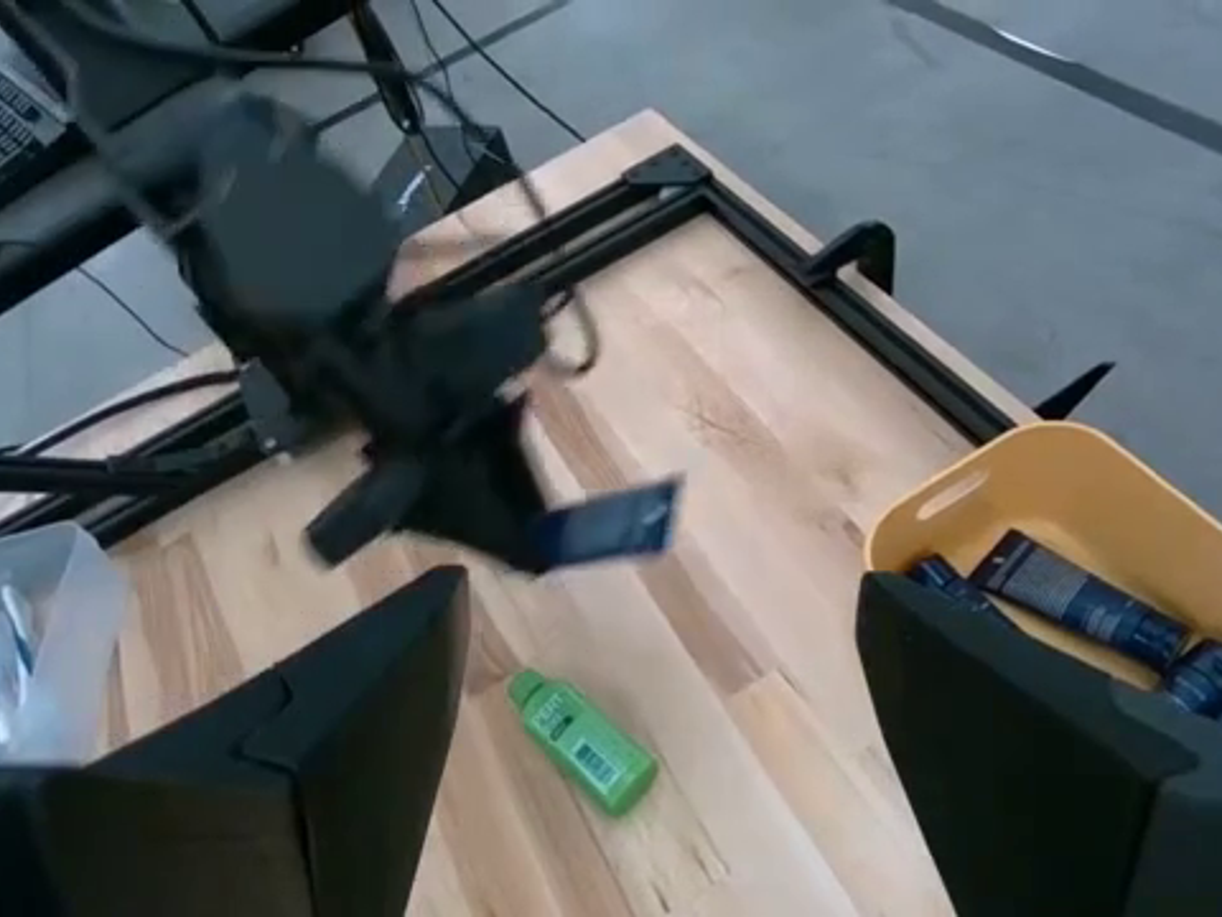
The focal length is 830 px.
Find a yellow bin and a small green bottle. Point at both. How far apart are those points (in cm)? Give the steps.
Yellow bin: pixel (1052, 482), depth ≈ 45.9 cm
Small green bottle: pixel (599, 755), depth ≈ 45.2 cm
Gap across the image ≈ 29.3 cm
Depth gap = 45.9 − 45.2 = 0.7 cm
Total distance = √(gap across the image² + depth gap²) = √(29.3² + 0.7²) = 29.3 cm
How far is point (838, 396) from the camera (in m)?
0.583
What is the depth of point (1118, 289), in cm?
166.1
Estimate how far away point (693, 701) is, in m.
0.483
